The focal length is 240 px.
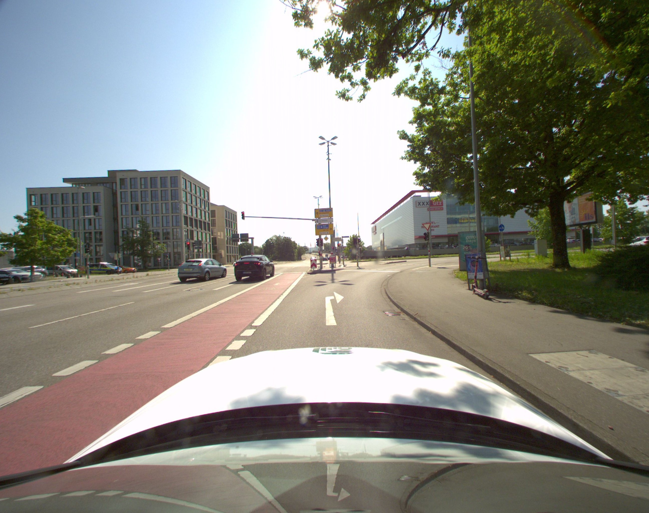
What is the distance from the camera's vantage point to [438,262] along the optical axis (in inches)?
1049

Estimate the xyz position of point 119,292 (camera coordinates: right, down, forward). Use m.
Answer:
(-10.24, 1.79, 11.87)

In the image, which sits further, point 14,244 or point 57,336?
point 14,244

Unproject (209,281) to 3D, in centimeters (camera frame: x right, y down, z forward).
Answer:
(-801, 176, 1624)

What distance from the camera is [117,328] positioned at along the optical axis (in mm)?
5479

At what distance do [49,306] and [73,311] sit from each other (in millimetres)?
2304

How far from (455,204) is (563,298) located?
11486 mm

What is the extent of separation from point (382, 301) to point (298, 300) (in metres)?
2.93

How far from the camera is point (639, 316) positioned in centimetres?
429

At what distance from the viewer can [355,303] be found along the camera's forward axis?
7.79 meters

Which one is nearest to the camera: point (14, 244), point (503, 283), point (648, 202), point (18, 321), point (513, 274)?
point (18, 321)

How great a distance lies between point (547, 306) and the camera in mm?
5639

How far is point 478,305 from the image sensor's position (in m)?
6.27

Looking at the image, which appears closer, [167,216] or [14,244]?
[14,244]

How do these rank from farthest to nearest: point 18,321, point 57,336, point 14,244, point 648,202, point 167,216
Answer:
1. point 167,216
2. point 14,244
3. point 648,202
4. point 18,321
5. point 57,336

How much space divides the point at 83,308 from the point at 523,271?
18259 millimetres

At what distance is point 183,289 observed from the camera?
12141 millimetres

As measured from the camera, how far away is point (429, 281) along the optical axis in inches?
454

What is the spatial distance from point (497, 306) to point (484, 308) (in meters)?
0.37

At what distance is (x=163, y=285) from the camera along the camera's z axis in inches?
570

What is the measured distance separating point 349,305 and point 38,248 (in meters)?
31.6

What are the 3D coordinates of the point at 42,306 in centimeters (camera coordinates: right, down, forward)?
(-982, 175, 832)

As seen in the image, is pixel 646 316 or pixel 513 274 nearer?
pixel 646 316
